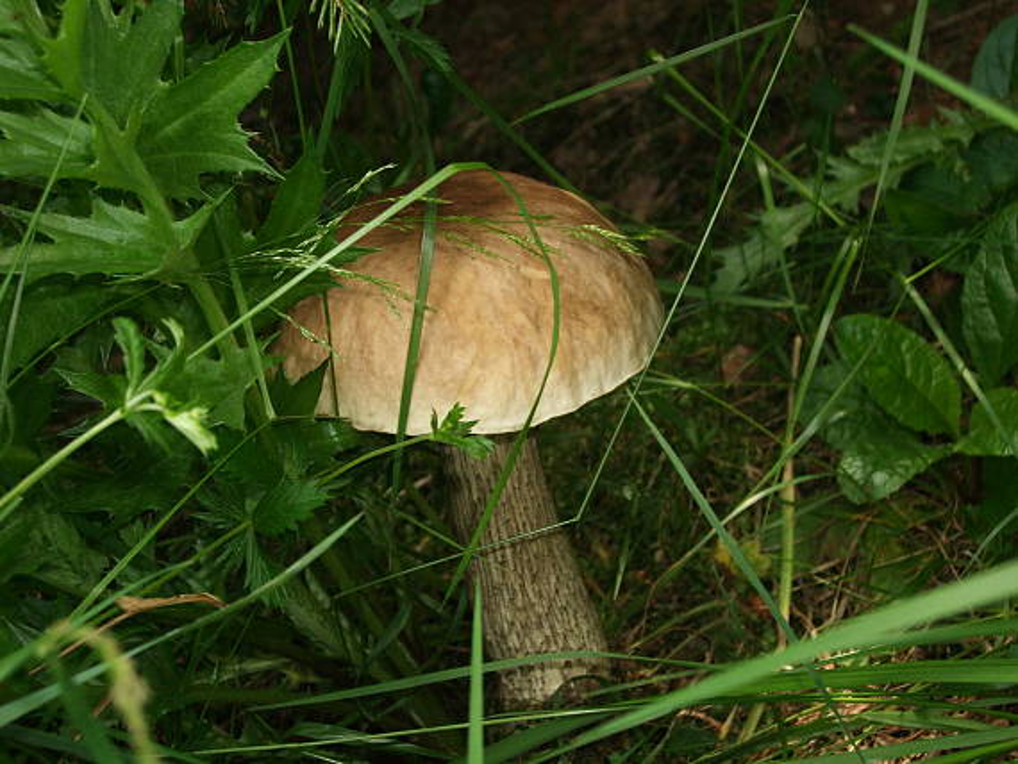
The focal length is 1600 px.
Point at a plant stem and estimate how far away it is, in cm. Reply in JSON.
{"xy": [788, 504], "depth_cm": 51.6}
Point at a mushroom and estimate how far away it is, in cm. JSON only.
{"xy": [493, 379], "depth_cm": 40.0}
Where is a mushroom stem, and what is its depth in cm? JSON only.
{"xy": [525, 575], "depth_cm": 47.9}
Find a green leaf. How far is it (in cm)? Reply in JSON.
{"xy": [206, 120], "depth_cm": 36.6}
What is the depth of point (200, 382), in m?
0.368
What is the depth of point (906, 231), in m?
0.548
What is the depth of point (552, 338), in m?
0.399
